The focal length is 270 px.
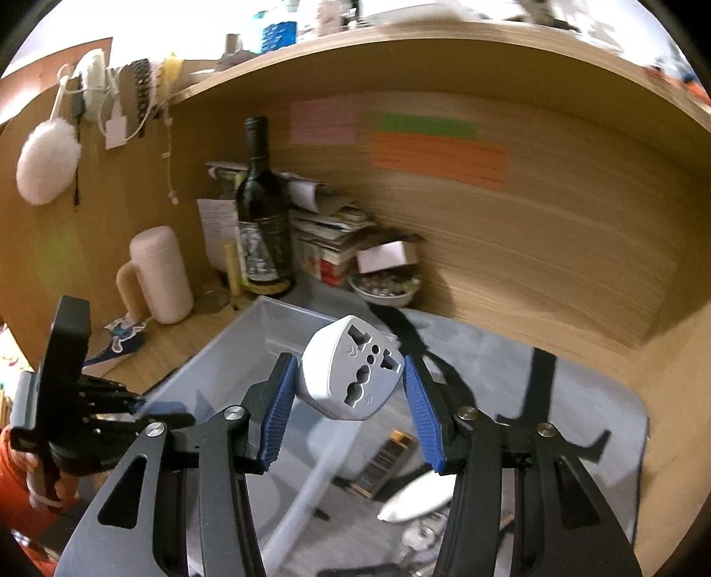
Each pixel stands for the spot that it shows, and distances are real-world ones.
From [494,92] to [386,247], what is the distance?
0.262 metres

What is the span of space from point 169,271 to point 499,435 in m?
0.437

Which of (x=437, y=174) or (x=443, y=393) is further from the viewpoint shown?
(x=437, y=174)

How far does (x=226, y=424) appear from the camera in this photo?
69 millimetres

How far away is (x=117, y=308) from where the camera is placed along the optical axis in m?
0.342

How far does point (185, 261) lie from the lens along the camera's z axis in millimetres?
440

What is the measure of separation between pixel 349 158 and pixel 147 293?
39.8cm

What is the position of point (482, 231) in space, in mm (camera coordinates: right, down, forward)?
(194, -92, 358)

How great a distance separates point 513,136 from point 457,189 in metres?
0.116

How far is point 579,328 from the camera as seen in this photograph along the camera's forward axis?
12.45 inches

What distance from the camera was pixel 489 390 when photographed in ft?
0.928

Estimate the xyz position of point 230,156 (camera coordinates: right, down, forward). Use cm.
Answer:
(-22.5, -26.4, 44.1)

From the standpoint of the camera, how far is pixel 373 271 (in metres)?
0.410

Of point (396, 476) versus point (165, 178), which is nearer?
point (396, 476)

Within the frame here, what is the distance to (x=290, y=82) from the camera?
27.1 cm

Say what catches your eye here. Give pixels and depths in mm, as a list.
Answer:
- white plastic travel adapter plug [353,369]: 104 mm

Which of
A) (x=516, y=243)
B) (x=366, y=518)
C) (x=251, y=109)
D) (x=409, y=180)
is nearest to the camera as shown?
(x=366, y=518)

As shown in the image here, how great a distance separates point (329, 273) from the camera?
0.411 meters
